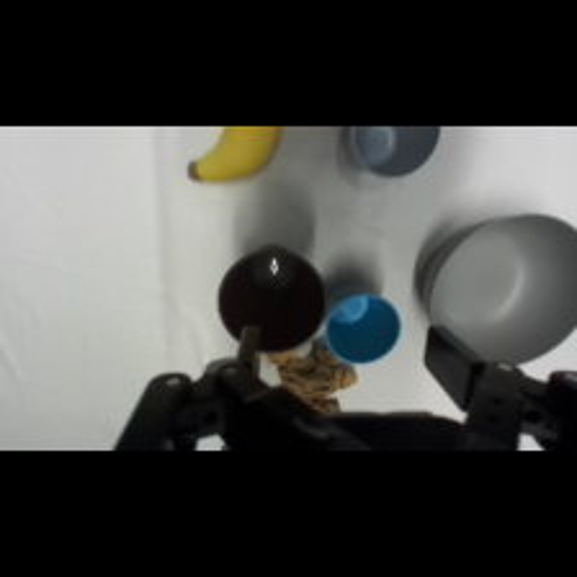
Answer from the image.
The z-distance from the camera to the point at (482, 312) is 40.6 cm.
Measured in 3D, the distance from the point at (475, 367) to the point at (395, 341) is 22.7 cm.
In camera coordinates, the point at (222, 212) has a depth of 36.9 cm.
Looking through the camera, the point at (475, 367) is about 11.5 cm away.
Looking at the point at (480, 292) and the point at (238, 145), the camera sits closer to the point at (238, 145).
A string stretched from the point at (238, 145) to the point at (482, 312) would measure 36.3 cm.
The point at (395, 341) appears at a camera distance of 33.6 cm.
